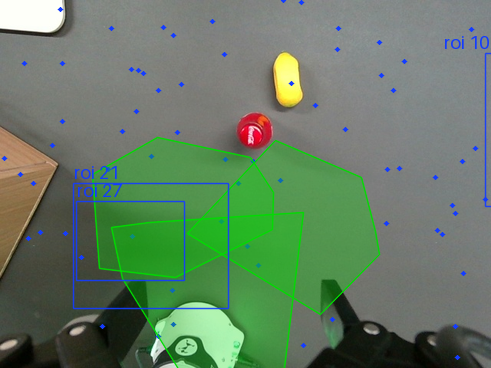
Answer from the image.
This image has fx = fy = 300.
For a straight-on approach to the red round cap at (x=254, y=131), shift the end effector 15 mm right and 90 mm up.
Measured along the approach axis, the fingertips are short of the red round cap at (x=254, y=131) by 206 mm.
